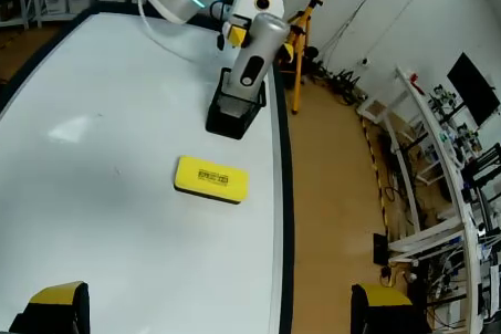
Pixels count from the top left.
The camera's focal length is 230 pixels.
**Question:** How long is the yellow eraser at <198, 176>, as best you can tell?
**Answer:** Roughly 10.9cm at its longest.

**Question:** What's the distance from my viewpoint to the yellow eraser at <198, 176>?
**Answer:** 34.2cm, roughly.

